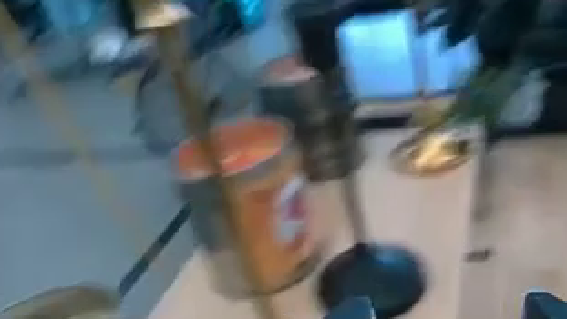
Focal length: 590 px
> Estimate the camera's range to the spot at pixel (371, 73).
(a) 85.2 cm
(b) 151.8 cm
a
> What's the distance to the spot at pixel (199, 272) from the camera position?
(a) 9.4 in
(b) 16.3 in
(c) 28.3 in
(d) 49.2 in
b
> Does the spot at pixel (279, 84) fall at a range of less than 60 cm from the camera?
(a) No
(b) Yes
b
